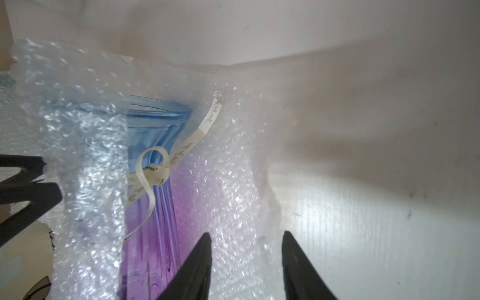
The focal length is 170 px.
Prompt: Identify whether the end effector should move up or down in the wrist image to point at the bubble wrap at pixel column 229, row 156.
A: up B: down
Response: A

Prompt: With 20 cm more along my pointing direction, would I still be short of the bubble wrap at pixel column 229, row 156?
A: No B: Yes
Response: A

Prompt: Which way to the bubble wrap at pixel column 229, row 156 from the tool tip, left or right?
A: right B: left
Response: B

